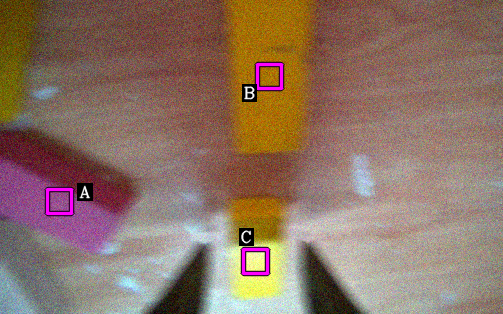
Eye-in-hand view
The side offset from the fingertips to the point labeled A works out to 86 mm left.
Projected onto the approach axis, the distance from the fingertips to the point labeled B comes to 11 mm.
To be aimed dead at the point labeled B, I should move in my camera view up.
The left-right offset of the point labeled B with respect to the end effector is 6 mm right.
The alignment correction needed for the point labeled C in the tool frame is 1 mm right and 4 mm down.
